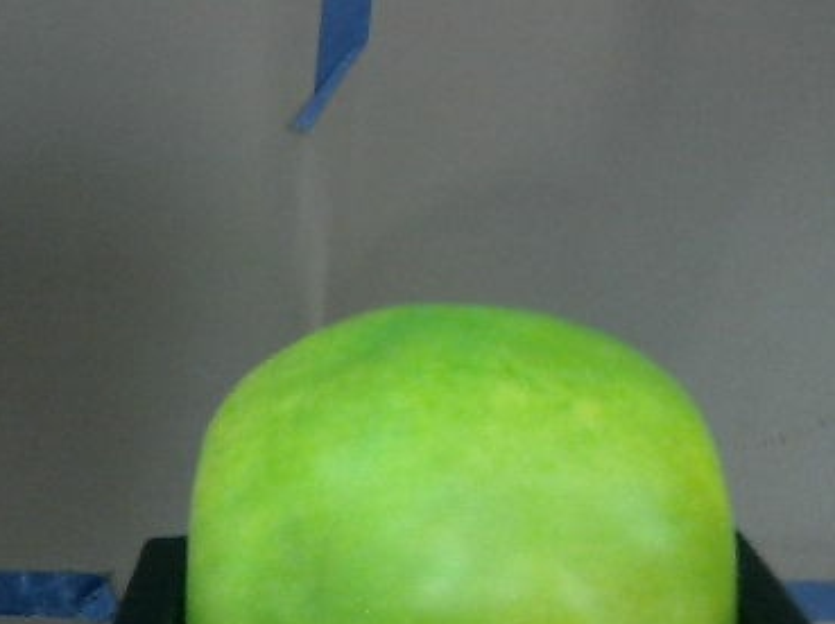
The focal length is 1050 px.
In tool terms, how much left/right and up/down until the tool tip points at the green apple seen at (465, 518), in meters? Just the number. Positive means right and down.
0.004, -0.010
